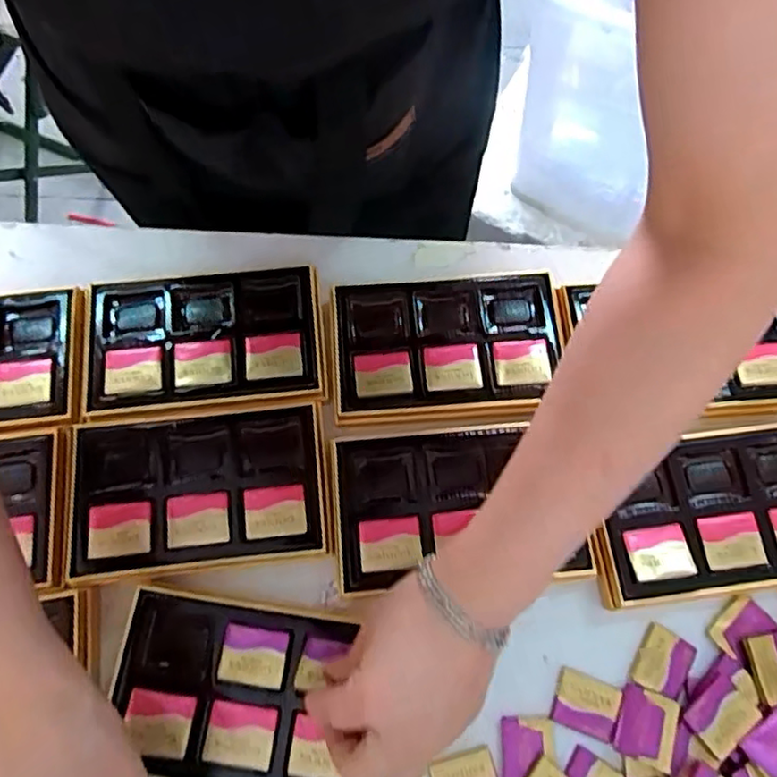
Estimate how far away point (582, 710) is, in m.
0.404
